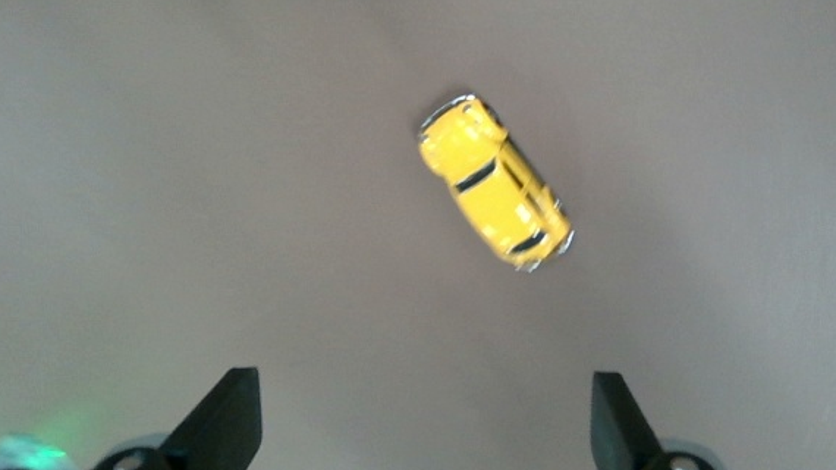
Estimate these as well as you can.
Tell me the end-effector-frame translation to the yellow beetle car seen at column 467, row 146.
1.1 centimetres right, then 5.9 centimetres up, then 15.7 centimetres forward.
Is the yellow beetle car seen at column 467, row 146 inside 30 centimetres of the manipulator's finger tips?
Yes.
